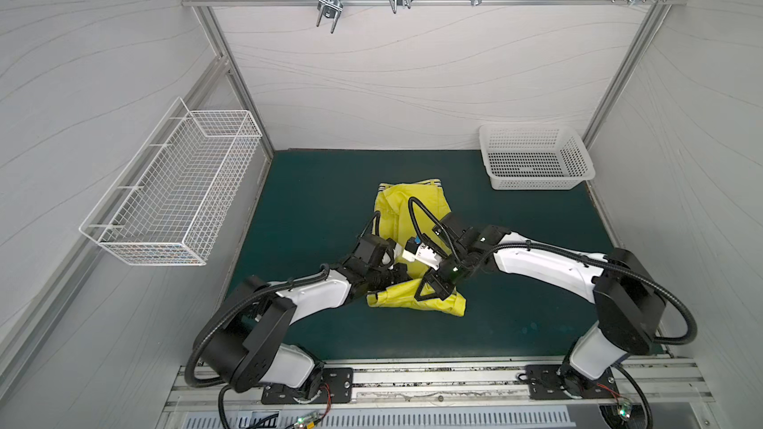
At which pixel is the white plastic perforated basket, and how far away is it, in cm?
(554, 157), 121.4 cm
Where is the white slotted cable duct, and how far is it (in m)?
(330, 418), 0.715 m
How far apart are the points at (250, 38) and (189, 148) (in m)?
0.368
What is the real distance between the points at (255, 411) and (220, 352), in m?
0.428
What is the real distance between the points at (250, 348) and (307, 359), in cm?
23.2
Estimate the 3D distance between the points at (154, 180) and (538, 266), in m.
0.761
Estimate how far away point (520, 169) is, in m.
1.174
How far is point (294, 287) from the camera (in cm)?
52.6
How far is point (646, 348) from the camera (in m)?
0.452
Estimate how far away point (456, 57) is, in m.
0.983
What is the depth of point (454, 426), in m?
0.711
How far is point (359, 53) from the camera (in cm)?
97.3
